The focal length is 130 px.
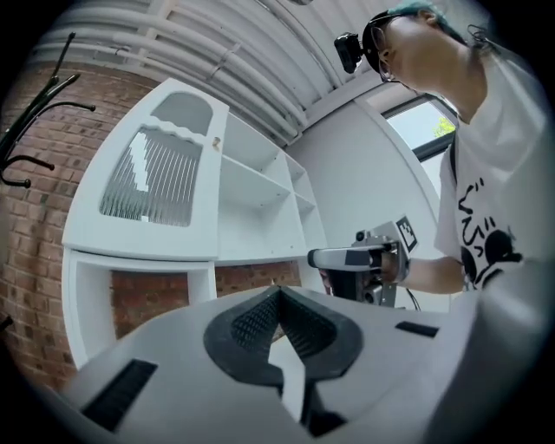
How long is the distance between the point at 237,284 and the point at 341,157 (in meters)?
1.322

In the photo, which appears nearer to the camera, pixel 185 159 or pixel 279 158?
pixel 185 159

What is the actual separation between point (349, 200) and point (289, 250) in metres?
0.747

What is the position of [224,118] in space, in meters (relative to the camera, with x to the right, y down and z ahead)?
(-0.206, -0.400, 0.415)

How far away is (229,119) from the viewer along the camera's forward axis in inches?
20.09

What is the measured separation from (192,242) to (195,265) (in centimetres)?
5.1

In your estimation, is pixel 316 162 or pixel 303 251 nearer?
pixel 303 251

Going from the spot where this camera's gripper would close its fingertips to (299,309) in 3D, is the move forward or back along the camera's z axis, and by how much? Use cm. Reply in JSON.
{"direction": "back", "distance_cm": 3.3}

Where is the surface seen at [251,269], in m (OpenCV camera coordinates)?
(-0.140, 0.263, 0.675)

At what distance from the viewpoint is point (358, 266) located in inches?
6.03

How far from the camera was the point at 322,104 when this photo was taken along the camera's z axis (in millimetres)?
1167

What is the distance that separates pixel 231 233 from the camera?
0.597m

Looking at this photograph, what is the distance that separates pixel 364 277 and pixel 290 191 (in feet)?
1.794

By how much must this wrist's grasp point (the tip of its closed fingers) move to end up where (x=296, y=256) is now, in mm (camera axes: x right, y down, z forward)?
(69, 92, 408)

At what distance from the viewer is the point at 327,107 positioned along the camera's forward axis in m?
1.128

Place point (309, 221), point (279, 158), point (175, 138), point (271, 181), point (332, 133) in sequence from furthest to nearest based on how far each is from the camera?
point (332, 133) > point (309, 221) > point (279, 158) > point (271, 181) > point (175, 138)

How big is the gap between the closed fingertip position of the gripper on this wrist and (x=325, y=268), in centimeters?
7.4

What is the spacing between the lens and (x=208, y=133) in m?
0.340

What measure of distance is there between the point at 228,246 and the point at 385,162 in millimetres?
1274

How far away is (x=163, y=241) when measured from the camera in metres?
0.189

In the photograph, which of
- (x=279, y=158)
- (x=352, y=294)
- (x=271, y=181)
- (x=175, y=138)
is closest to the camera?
(x=352, y=294)

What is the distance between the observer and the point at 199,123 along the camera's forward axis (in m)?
0.332

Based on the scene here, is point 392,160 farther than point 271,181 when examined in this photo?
Yes

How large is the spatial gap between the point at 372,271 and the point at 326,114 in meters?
1.713

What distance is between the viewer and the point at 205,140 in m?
0.324

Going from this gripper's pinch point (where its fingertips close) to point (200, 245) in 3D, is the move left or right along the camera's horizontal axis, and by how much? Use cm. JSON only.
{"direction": "left", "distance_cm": 16.0}

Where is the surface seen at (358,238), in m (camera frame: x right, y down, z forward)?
(0.155, 0.035, 0.225)
